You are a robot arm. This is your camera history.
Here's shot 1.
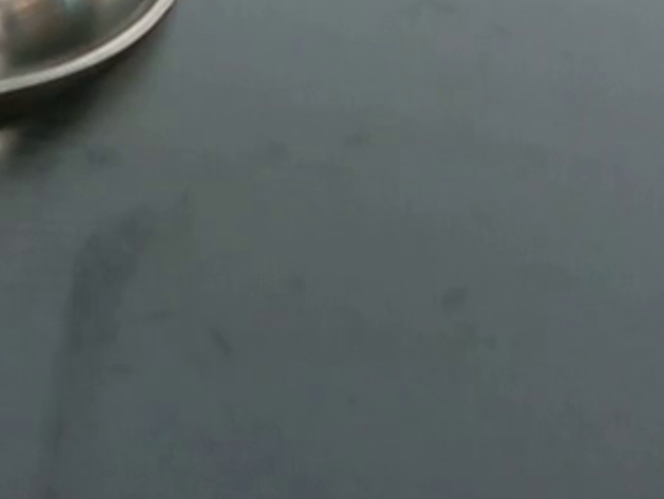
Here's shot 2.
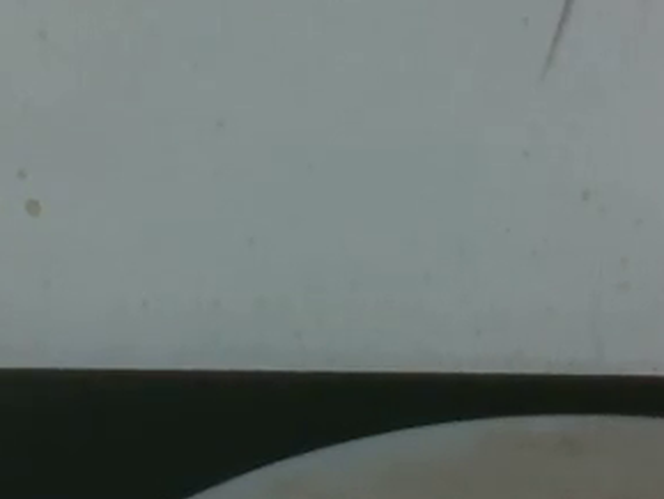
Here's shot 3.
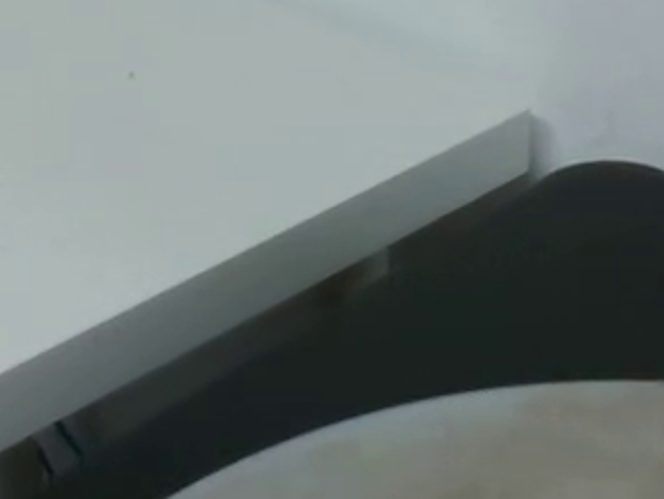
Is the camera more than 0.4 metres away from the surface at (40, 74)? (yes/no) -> Yes.
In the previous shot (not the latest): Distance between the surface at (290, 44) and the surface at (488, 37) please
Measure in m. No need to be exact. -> The distance is about 0.05 metres.
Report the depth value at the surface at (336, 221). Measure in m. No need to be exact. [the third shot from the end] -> Somewhere near 0.39 metres.
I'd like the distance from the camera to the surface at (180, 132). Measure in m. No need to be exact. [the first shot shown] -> 0.41 metres, roughly.
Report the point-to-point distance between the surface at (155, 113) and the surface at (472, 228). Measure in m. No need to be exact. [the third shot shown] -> They're about 0.19 metres apart.
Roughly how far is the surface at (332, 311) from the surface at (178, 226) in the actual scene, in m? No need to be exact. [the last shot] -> They're about 0.10 metres apart.
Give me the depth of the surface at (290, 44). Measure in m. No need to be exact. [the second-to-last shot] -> Its depth is about 0.32 metres.
